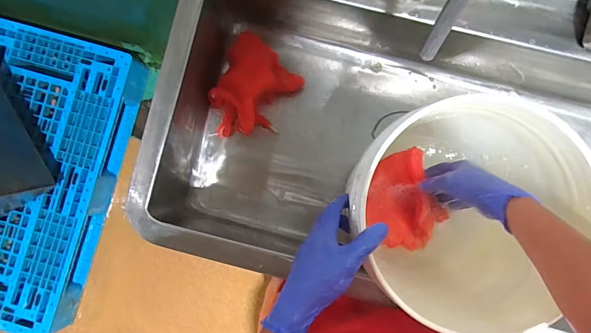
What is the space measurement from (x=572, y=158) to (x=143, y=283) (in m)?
1.494

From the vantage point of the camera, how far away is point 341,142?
2.520ft

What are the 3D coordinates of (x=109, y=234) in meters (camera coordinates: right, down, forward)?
(-0.756, 0.276, 1.433)

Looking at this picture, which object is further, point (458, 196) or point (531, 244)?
point (458, 196)

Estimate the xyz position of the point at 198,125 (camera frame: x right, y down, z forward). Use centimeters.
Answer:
(-20.5, -8.8, 74.8)

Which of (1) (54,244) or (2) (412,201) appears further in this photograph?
(1) (54,244)

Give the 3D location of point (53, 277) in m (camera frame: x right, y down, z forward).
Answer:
(-0.920, 0.419, 1.338)

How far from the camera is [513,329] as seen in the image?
0.422 metres

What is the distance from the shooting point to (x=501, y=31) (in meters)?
0.565

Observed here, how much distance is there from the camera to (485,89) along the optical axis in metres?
0.762

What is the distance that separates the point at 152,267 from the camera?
4.766ft

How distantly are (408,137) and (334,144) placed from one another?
15.4 centimetres

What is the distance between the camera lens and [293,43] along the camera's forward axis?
0.786m

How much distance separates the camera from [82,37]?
56.77 inches

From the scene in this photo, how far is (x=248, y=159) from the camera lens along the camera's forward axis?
0.767 m

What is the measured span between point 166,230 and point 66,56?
3.844 ft

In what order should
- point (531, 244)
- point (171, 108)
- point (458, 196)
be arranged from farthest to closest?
1. point (171, 108)
2. point (458, 196)
3. point (531, 244)

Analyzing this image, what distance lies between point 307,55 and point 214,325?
121.3cm

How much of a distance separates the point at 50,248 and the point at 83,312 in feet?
1.071

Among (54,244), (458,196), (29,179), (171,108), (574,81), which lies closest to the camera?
(458,196)

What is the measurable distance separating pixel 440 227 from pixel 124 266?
1286mm

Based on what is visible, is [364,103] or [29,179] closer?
[364,103]

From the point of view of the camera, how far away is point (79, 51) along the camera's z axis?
136.8 cm
